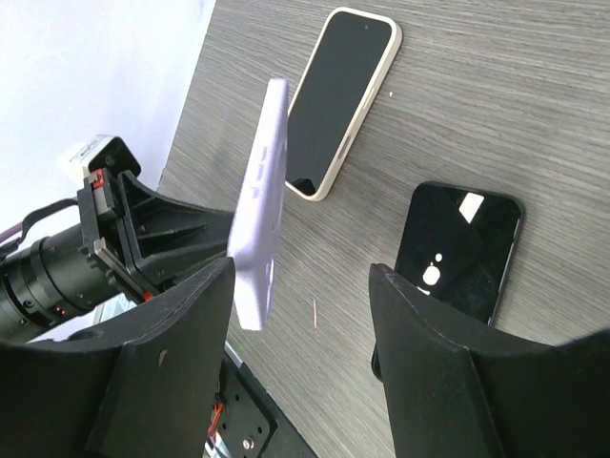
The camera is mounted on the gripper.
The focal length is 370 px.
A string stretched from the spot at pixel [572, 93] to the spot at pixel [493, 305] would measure 12.7 centimeters.
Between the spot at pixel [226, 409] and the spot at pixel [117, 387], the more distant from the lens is the spot at pixel [226, 409].
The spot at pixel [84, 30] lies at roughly 43.2 centimeters from the camera.
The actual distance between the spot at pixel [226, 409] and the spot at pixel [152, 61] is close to 44.1 centimeters.
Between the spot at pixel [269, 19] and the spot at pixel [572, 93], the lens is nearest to the spot at pixel [572, 93].
